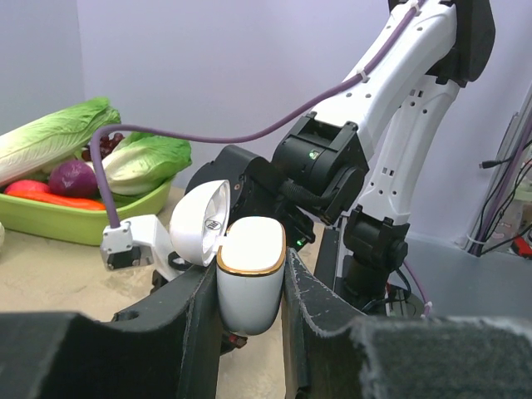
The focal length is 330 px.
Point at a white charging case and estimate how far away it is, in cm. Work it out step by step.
Location: (250, 253)
Edge pixels: (196, 188), (277, 311)
Size in pixels = √((277 - 196)² + (311 - 188)²) = 147 px
Actual size ≈ 5.4 cm
Depth = focal length × actual size / size in pixels = 330 × 5.4 / 147 = 12.1 cm
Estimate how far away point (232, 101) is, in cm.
76.8
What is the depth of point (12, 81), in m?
0.667
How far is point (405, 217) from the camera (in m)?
0.450
